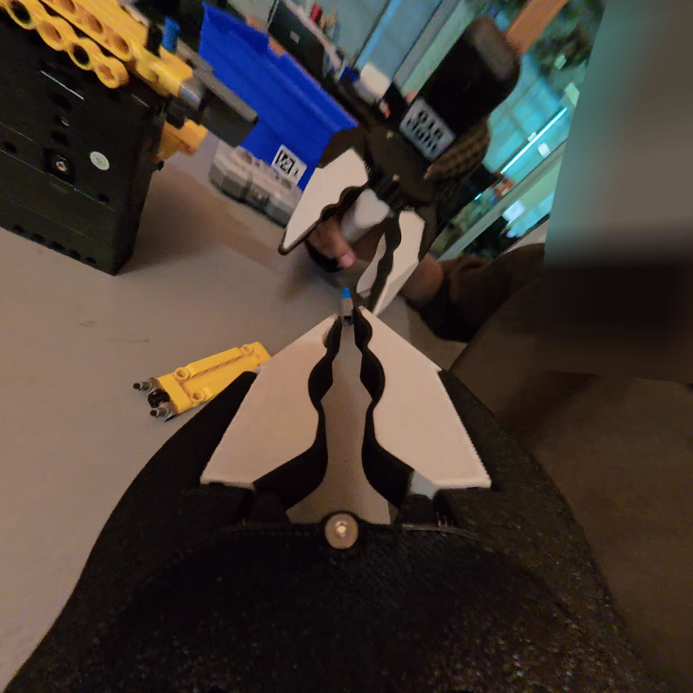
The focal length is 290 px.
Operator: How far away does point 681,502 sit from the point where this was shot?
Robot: Approx. 0.169 metres.
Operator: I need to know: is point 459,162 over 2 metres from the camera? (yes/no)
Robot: No.
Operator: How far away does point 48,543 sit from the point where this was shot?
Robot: Approx. 0.106 metres.
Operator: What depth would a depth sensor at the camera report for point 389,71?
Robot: Approx. 4.963 metres.
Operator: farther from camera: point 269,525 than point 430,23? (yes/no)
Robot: No.
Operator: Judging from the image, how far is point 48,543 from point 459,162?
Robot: Approx. 1.517 metres.
